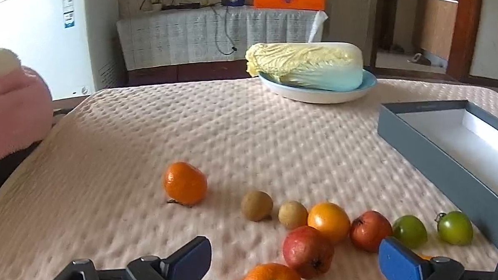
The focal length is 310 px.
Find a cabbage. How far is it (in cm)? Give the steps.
Location: (328, 64)
Opposite edges: (247, 63), (362, 67)
Span in the image = √((362 - 247)² + (67 - 63)²) = 115 px
Real span ≈ 19.3 cm
Distance from the camera = focal length × real span / span in the image = 310 × 19.3 / 115 = 52.0 cm
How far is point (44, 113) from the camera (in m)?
0.32
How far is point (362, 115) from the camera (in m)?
0.45
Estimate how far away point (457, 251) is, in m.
0.23
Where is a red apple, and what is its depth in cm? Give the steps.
Location: (307, 249)
Opposite edges: (288, 234), (328, 270)
Span in the image = √((328 - 288)² + (270 - 234)²) = 54 px
Real span ≈ 3.7 cm
Distance from the camera = focal length × real span / span in the image = 310 × 3.7 / 54 = 21.2 cm
